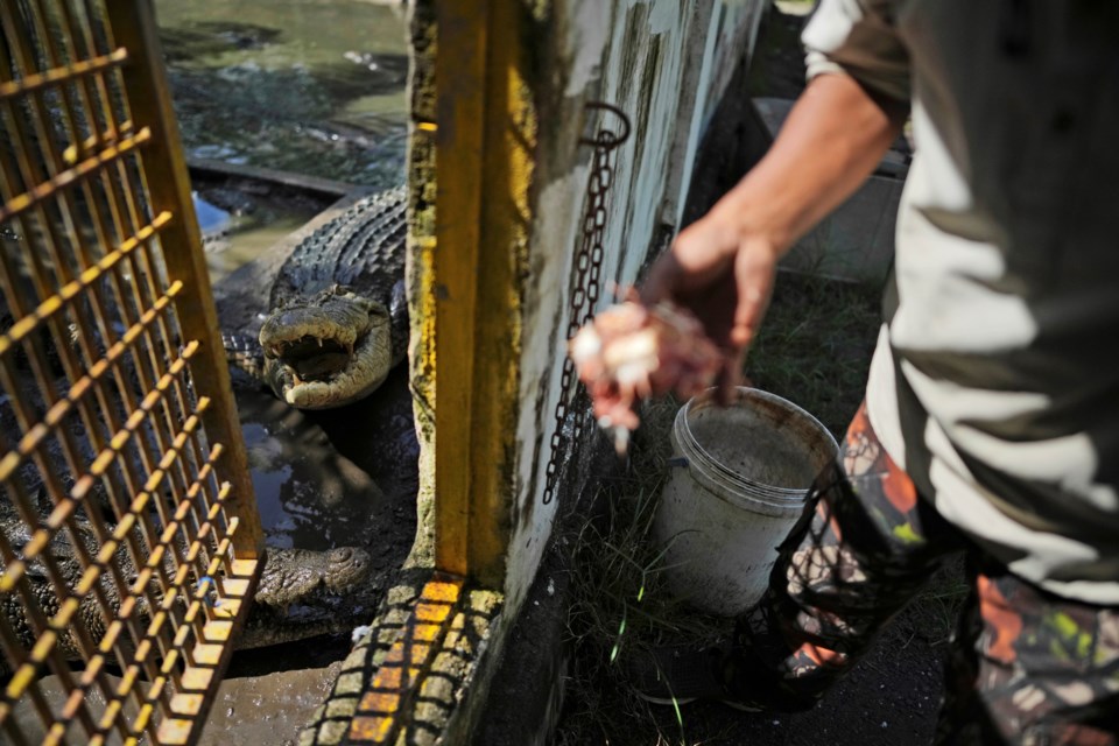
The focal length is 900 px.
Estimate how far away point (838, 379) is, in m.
2.40
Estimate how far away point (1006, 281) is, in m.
0.86
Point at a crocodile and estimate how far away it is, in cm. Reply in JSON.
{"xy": [333, 310], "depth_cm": 246.8}
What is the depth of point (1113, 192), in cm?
79.8
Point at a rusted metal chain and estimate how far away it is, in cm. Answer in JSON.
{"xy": [585, 290], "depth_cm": 129.9}
